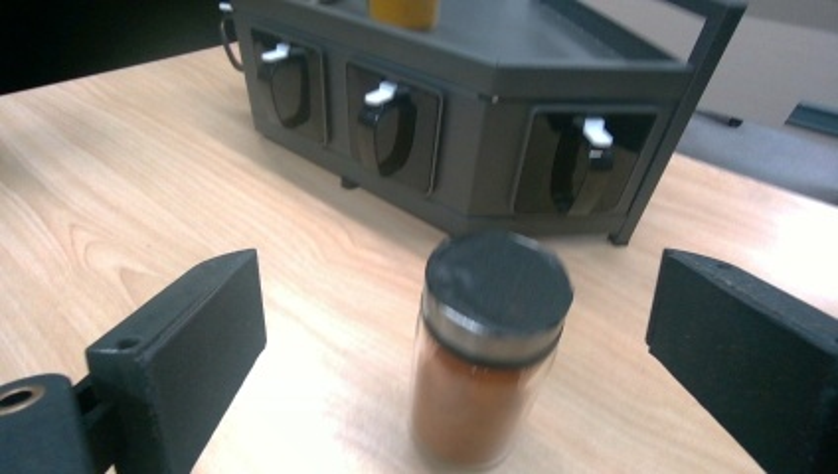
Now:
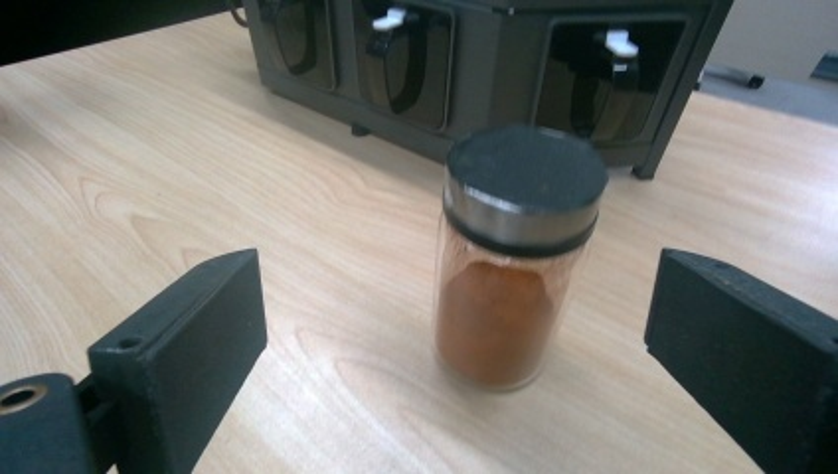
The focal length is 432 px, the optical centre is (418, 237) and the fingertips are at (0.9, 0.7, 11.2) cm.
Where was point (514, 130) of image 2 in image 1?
[491, 238]
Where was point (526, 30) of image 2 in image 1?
[509, 117]
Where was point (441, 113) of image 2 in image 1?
[428, 180]
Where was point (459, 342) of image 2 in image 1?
[432, 426]
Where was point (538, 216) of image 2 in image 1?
[507, 337]
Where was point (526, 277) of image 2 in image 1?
[494, 383]
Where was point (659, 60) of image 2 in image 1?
[632, 144]
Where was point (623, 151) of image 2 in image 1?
[600, 221]
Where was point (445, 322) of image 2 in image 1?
[420, 407]
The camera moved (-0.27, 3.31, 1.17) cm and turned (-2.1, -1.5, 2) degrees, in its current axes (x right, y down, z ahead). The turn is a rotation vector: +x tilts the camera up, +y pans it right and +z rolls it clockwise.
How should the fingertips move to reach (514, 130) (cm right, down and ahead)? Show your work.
Match in image 1: (491, 238)
Lens distortion: small
With the camera's turn undone = (491, 238) rotated by (2.1, 1.5, -2) degrees = (502, 219)
Disparity in y = 219 − 130 = 89 px
Pixels from centre = 219 − 237 = -18 px
Depth = (focal length × move down − pixels from centre × move ahead) ÷ disparity = (432 × 3.31 − (-18) × 1.17) ÷ 89 = (1429.92 − (-21.06)) ÷ 89 = 1450.98 ÷ 89 = 16.3 cm
Right of the camera = (x − centre x) × depth ÷ focal length = (514 − 418) × 16.3 ÷ 432 = 3.6 cm
Down from the camera = (y − centre y) × depth ÷ focal length = (130 − 237) × 16.3 ÷ 432 = -4.0 cm
Offset = (right, down, depth) − fingertips = (3.6, -4.0, 16.3) − (0.9, 0.7, 11.2) = (2.7, -4.7, 5.1) cm
Between the fingers? no
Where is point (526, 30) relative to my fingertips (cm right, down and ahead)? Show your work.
Match in image 1: (509, 117)
Lens distortion: small
With the camera's turn undone = (509, 117) rotated by (2.1, 1.5, -2) degrees = (517, 96)
Disparity in y = 96 − 30 = 66 px
Pixels from centre = 96 − 237 = -141 px
Depth = (focal length × move down − pixels from centre × move ahead) ÷ disparity = (432 × 3.31 − (-141) × 1.17) ÷ 66 = (1429.92 − (-164.97)) ÷ 66 = 1594.89 ÷ 66 = 24.2 cm
Right of the camera = (x − centre x) × depth ÷ focal length = (526 − 418) × 24.2 ÷ 432 = 6.0 cm
Down from the camera = (y − centre y) × depth ÷ focal length = (30 − 237) × 24.2 ÷ 432 = -11.6 cm
Offset = (right, down, depth) − fingertips = (6.0, -11.6, 24.2) − (0.9, 0.7, 11.2) = (5.1, -12.3, 13.0) cm
Between the fingers? no
